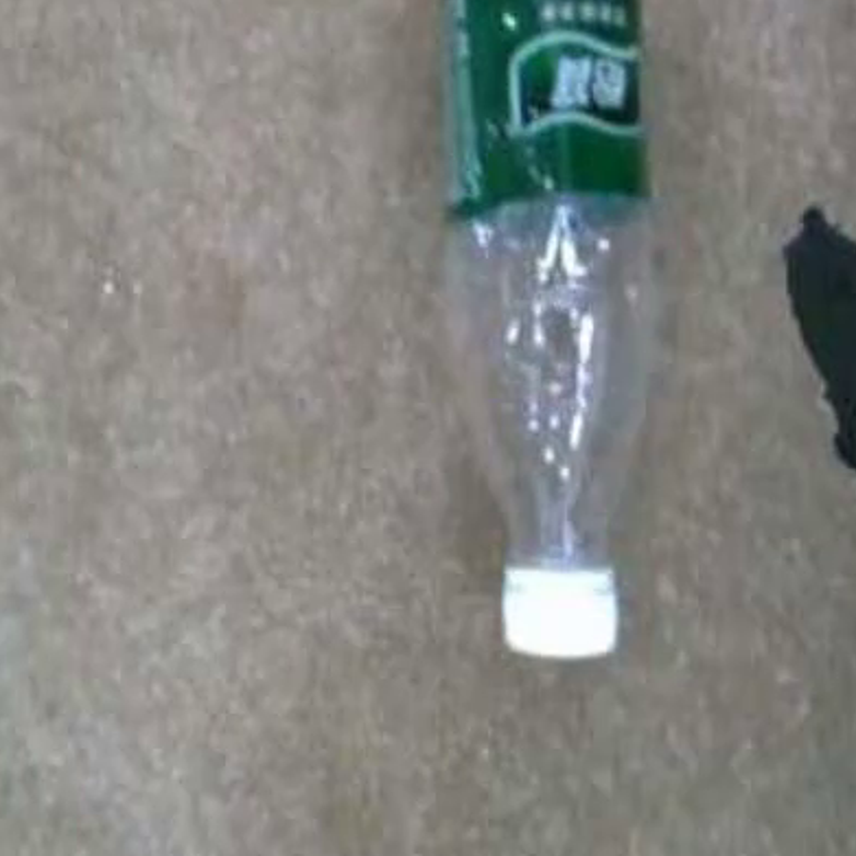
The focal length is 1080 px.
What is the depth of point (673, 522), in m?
0.346
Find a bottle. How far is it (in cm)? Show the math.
Position in the image: (552, 283)
Endpoints: (446, 255), (651, 244)
Size in pixels = sqrt((651 - 446)^2 + (255 - 244)^2) = 205 px
True size ≈ 6.0 cm
Distance = focal length * true size / size in pixels = 1080 * 6.0 / 205 = 31.6 cm
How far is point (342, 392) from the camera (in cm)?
36.3
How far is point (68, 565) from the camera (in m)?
0.366
